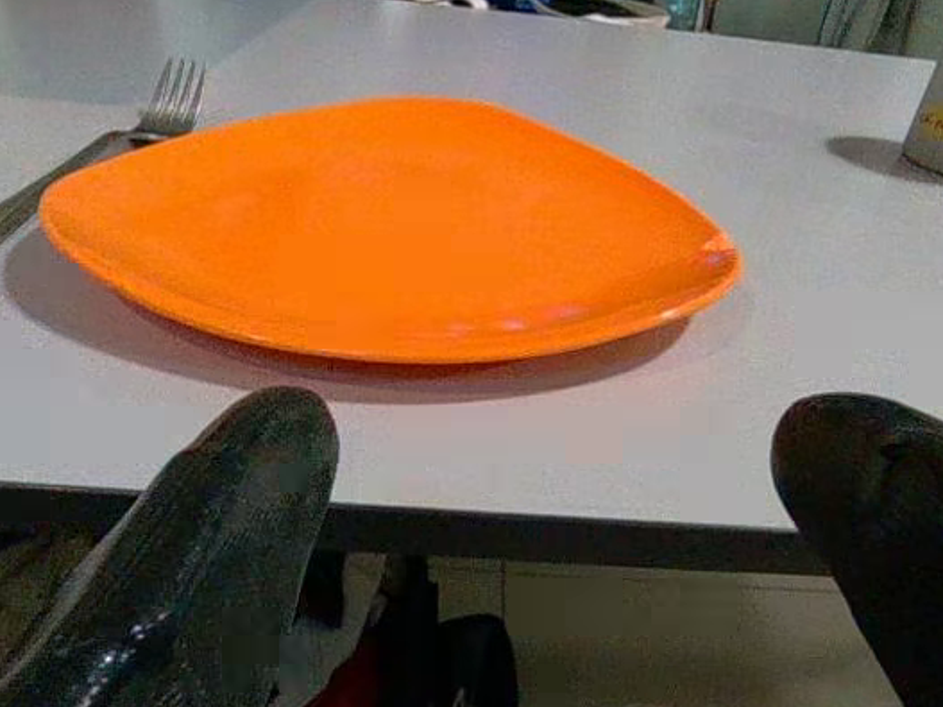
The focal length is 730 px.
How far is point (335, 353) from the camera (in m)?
0.187
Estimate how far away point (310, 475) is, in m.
0.088
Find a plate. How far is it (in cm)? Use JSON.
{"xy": [392, 217], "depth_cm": 28.5}
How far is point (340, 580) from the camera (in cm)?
70.2
